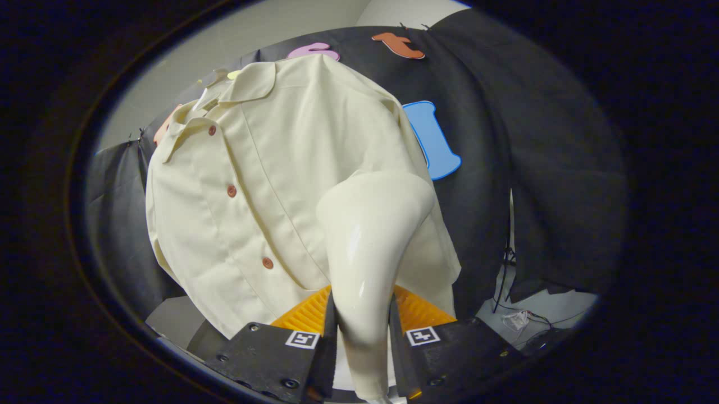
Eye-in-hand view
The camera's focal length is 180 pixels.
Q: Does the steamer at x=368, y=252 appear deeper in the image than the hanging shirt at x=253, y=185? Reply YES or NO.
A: NO
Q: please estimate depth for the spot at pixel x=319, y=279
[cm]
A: Around 18.5 centimeters
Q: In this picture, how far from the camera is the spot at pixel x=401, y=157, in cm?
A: Around 21.7 centimeters
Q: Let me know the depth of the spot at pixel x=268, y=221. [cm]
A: Around 18.1 centimeters
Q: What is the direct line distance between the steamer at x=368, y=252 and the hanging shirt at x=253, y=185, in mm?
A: Around 159 millimeters
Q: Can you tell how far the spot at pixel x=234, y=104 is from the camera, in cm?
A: Around 16.9 centimeters
